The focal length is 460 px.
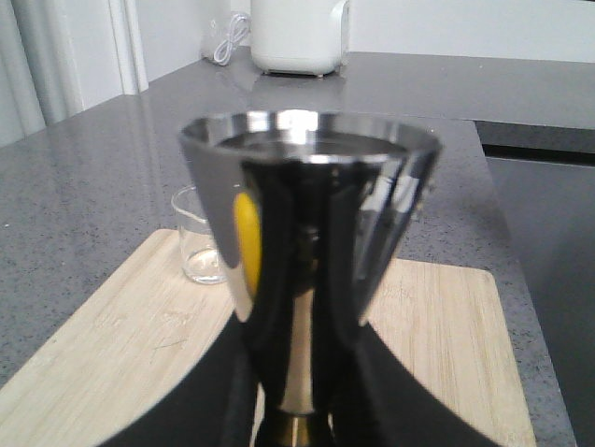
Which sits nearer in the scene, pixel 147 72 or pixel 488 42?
pixel 147 72

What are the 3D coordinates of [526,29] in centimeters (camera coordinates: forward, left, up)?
(116.4, -58.3, 49.4)

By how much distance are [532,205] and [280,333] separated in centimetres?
82.9

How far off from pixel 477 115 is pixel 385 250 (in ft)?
2.516

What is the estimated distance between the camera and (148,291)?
12.98 inches

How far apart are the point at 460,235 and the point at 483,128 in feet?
1.266

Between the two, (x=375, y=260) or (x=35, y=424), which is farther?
(x=35, y=424)

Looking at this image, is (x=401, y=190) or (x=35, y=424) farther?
(x=35, y=424)

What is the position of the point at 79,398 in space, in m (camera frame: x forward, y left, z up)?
(0.252, 0.116, -0.093)

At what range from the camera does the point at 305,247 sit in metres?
0.068

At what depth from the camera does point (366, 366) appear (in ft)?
0.263

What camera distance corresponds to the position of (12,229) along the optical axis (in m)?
0.435

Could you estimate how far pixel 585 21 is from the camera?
1.123 m

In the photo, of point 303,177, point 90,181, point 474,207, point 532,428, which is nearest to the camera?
point 303,177

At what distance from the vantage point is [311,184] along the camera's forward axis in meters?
0.062

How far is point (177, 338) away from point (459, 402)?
167 millimetres

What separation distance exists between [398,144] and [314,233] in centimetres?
5.2

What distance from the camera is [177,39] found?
102.2 cm

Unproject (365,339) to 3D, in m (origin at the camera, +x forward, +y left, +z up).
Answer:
(0.089, -0.013, -0.022)

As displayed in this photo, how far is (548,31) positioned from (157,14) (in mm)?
949

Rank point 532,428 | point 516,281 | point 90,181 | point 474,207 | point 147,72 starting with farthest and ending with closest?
point 147,72
point 90,181
point 474,207
point 516,281
point 532,428

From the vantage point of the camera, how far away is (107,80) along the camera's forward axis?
0.808 meters

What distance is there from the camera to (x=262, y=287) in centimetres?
7.4
